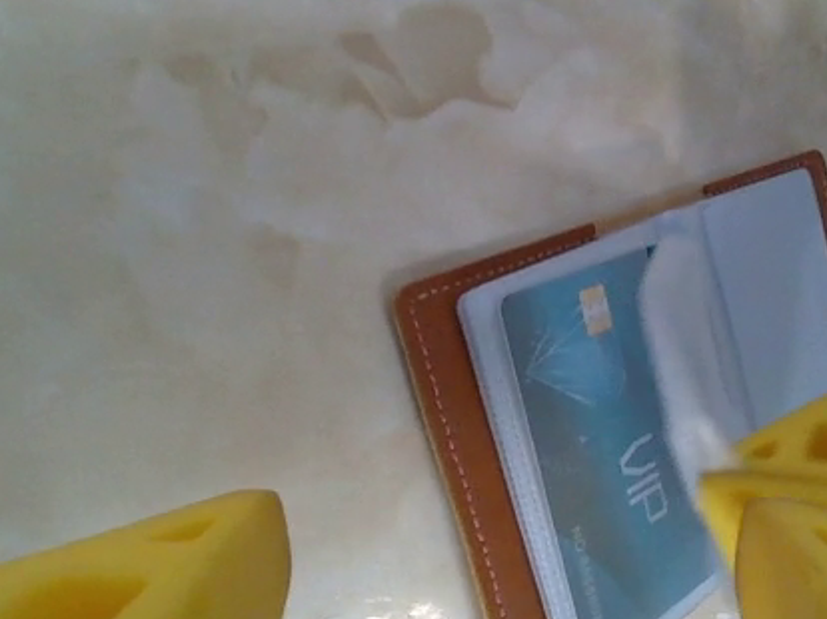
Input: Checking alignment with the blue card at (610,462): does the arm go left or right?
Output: For alignment with the blue card at (610,462), the direction of travel is right.
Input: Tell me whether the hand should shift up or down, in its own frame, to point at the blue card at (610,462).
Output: For pointing at the blue card at (610,462), the required vertical shift in gripper coordinates is down.
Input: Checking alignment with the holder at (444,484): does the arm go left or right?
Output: For alignment with the holder at (444,484), the direction of travel is left.
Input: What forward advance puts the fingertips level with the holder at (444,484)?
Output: The gripper's remaining advance to be level with the holder at (444,484) is 6.1 cm.
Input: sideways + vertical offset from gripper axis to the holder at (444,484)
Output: The alignment correction needed for the holder at (444,484) in the gripper's own frame is 1.5 cm left and 4.9 cm down.
